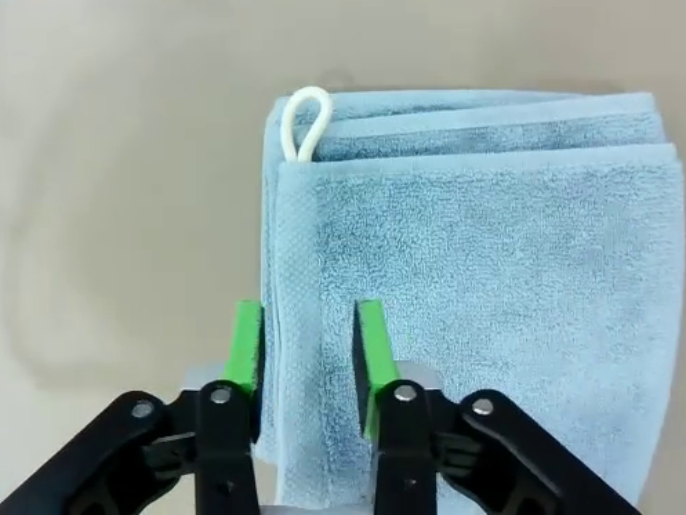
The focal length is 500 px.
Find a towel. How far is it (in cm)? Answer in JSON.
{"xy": [511, 221], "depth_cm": 18.2}
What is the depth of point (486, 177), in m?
0.185
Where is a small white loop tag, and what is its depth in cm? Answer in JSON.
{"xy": [318, 94], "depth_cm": 20.2}
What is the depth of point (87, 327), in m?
0.287
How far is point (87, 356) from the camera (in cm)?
28.9
